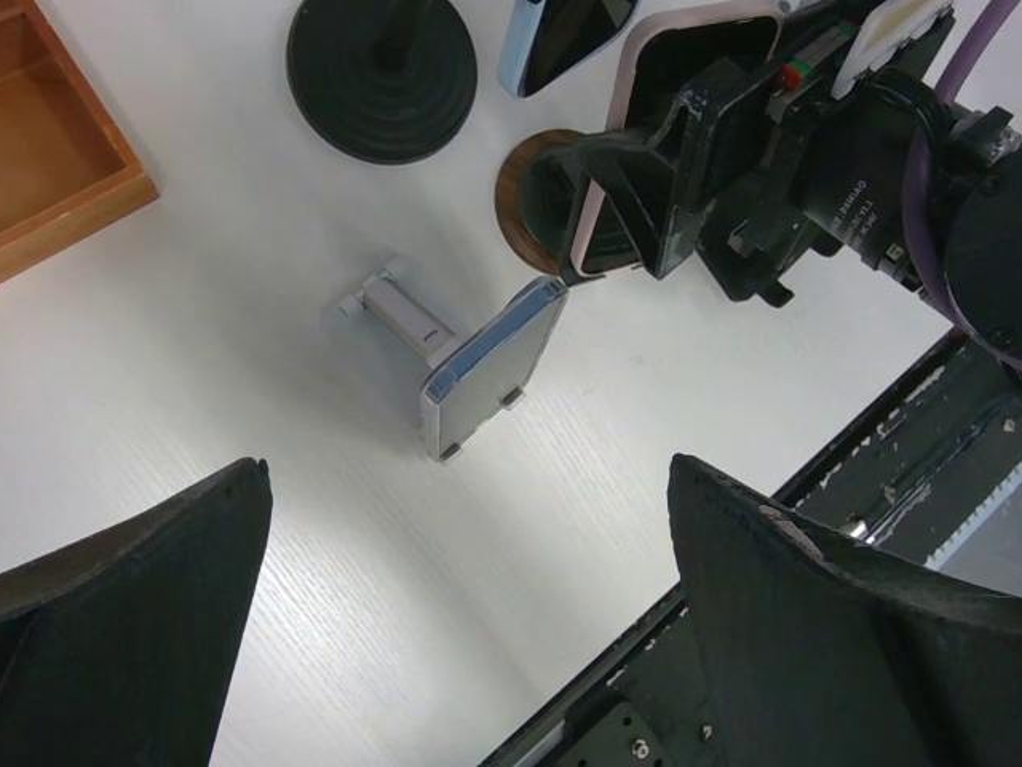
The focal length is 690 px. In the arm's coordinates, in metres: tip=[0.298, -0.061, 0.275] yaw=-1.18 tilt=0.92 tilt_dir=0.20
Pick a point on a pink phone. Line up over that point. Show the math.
Pink phone: pixel (681, 39)
Where the gripper would land: (357, 422)
Offset right in the picture ≈ 0.116 m
Offset up in the picture ≈ 0.160 m
Picture right, in the arm's axes = (cos(yaw), sin(yaw)) = (cos(-1.18), sin(-1.18)) = (0.381, -0.925)
Picture up, in the arm's axes = (-sin(yaw), cos(yaw)) = (0.925, 0.381)
Move = offset right × picture right + offset up × picture up = 0.116 × (0.381, -0.925) + 0.160 × (0.925, 0.381) = (0.192, -0.046) m
Goal = tip + move = (0.298, -0.061) + (0.192, -0.046) = (0.490, -0.107) m
Distance to move = √(0.192² + (-0.046)²) = 0.197 m
Lined up already (within 0.02 m)? 0.197 ≥ 0.02, so no
